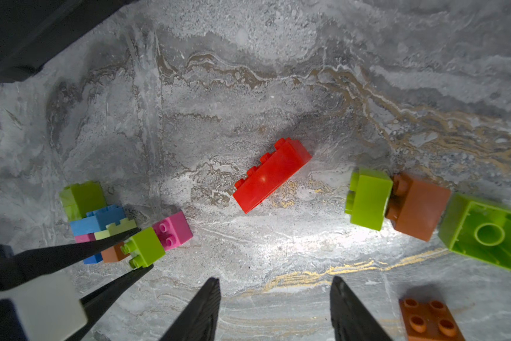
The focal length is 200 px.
Q: If the orange brick seen at (419, 199) is struck on the side facing toward the pink brick seen at (172, 229), which way does it get knocked from the camera's view, right or left?
A: right
Q: Turn the picture a full 360 degrees. Is the pink brick seen at (172, 229) now to the right or left of the studded lime brick seen at (371, 183)?
A: left
Q: Adding atmospheric haze in post, where far objects fade toward gray, which of the pink brick seen at (172, 229) or the studded lime brick seen at (371, 183) would keep more of its original color?
A: the studded lime brick
